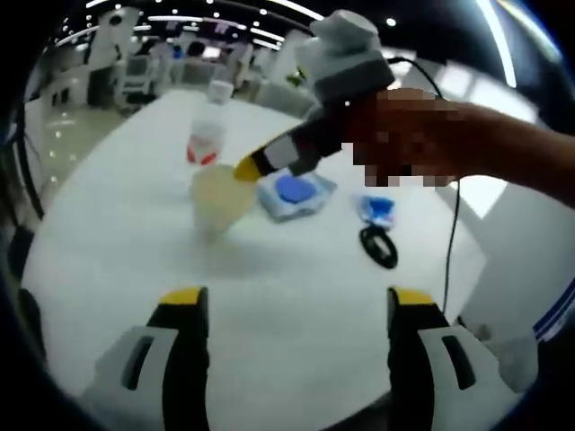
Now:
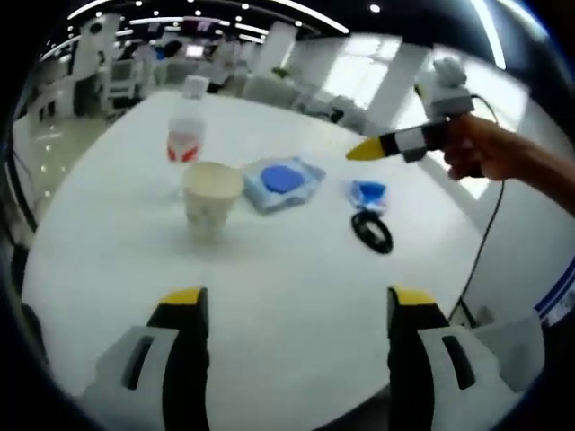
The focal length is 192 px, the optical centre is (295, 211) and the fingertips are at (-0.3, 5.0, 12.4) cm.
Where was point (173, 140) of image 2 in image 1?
[194, 143]
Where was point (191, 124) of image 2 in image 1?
[213, 129]
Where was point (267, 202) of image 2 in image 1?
[281, 211]
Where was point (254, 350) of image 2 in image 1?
[257, 352]
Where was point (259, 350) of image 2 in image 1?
[261, 352]
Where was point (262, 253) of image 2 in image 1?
[271, 260]
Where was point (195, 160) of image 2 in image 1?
[213, 164]
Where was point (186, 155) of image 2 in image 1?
[205, 159]
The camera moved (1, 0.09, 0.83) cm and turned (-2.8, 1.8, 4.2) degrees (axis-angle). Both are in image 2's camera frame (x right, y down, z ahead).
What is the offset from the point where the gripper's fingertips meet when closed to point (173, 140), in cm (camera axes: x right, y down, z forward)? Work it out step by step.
Same point in image 1: (194, 143)
Lens distortion: too large to triangulate
Depth by eye ≈ 19.3 cm
Right of the camera ≈ -15.2 cm
Down from the camera ≈ -8.9 cm
Offset = (right, down, depth) − fingertips = (-15.2, -8.9, 19.3) − (-0.3, 5.0, 12.4) = (-14.9, -13.9, 6.9) cm
Would the fingertips close on that exact spot? no
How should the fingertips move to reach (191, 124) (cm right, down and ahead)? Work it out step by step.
Same point in image 1: (213, 129)
Lens distortion: too large to triangulate
Depth by eye ≈ 19.3 cm
Right of the camera ≈ -12.7 cm
Down from the camera ≈ -10.7 cm
Offset = (right, down, depth) − fingertips = (-12.7, -10.7, 19.3) − (-0.3, 5.0, 12.4) = (-12.4, -15.7, 6.9) cm
Would the fingertips close on that exact spot? no
